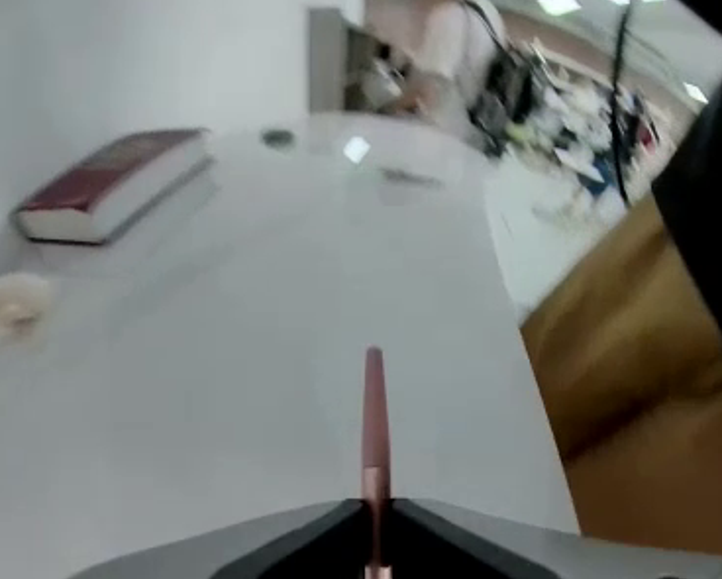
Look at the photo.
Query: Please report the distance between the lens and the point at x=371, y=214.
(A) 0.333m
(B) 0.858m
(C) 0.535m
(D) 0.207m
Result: (A)
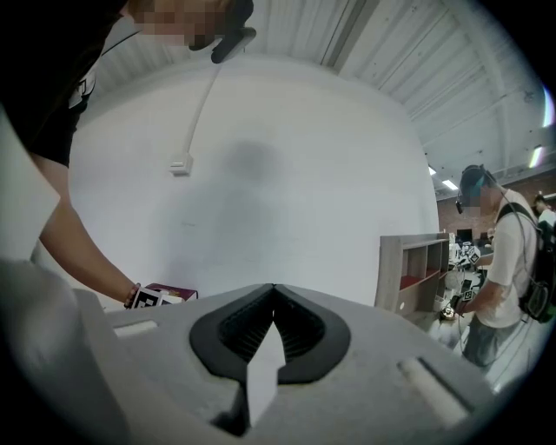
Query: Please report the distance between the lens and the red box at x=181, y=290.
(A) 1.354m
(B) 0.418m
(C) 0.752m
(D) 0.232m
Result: (B)
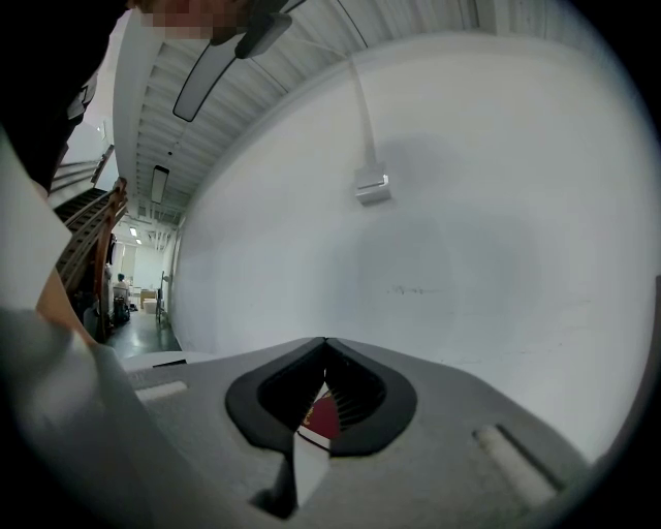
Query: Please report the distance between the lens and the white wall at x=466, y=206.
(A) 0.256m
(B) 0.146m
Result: (A)
